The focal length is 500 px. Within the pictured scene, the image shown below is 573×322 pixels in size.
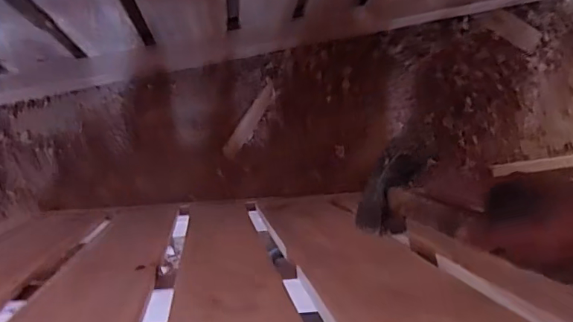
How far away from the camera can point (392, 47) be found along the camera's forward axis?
3.587 feet

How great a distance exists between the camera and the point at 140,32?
89.4cm

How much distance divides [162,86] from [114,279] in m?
0.629

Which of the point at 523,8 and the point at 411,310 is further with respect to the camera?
the point at 523,8

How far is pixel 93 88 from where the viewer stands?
1038 mm

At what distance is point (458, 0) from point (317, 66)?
314mm

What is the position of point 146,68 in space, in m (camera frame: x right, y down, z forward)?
(-0.287, -0.190, 1.018)

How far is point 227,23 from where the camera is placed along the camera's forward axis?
949 millimetres

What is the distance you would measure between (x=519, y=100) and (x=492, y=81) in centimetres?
7.7

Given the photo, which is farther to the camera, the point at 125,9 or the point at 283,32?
the point at 283,32

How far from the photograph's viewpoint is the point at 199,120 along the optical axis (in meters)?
1.072

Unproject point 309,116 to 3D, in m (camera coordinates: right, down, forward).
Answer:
(0.050, -0.097, 1.094)

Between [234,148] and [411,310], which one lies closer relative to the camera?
[411,310]

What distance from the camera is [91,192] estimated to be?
3.367ft

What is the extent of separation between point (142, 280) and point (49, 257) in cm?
17.7

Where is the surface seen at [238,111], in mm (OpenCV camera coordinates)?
(-103, -107, 1077)

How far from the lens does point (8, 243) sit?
0.654 metres

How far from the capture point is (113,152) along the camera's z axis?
1043mm

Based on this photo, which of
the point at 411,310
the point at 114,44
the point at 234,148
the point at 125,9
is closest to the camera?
the point at 411,310

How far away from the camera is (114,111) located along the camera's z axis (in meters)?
1.043

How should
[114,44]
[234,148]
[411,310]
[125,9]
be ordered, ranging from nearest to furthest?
[411,310]
[125,9]
[114,44]
[234,148]

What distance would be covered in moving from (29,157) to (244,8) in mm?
538

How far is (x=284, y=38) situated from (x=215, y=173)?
1.039 ft
